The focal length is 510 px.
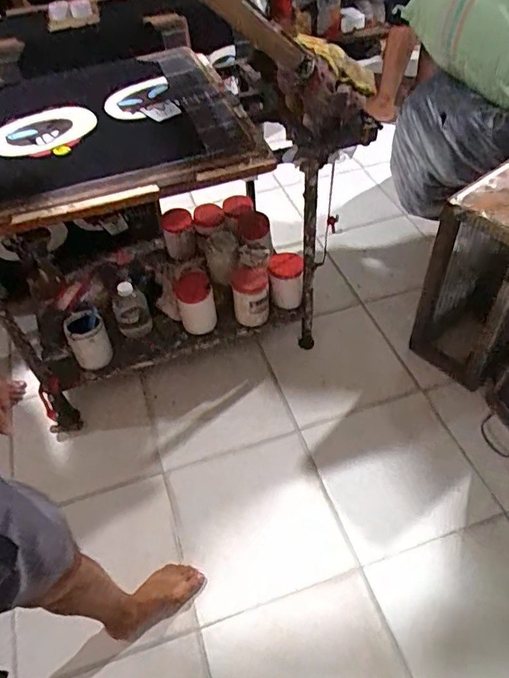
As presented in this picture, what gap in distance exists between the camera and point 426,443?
4.687 ft

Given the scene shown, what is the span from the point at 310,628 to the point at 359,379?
32.04 inches

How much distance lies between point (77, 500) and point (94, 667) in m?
0.415

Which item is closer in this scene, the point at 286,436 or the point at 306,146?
the point at 306,146

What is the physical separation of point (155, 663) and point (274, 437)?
619mm

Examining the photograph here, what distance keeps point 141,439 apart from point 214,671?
629mm

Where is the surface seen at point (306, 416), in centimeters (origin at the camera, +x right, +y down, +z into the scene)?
(15.2, 22.7, 149.8)

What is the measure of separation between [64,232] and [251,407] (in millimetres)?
881

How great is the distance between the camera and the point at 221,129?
117.8 cm

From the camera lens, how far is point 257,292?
1.408m

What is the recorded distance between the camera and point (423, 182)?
198.7 cm

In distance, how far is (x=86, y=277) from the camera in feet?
5.243

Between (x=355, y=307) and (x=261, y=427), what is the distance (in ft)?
2.005

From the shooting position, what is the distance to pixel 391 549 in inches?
49.84

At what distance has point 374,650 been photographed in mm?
1108

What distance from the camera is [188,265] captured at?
1.536m

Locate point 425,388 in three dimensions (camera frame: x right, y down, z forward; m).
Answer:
(0.551, 0.161, 1.650)

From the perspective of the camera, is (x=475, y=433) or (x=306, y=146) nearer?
(x=306, y=146)

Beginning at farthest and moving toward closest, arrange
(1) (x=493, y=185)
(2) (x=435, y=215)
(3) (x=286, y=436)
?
1. (2) (x=435, y=215)
2. (3) (x=286, y=436)
3. (1) (x=493, y=185)

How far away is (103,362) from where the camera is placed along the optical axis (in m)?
1.436

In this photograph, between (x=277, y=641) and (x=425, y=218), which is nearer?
(x=277, y=641)

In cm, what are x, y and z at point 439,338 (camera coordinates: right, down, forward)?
(57.7, -0.1, 159.3)

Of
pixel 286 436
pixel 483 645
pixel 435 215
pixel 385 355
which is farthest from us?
pixel 435 215
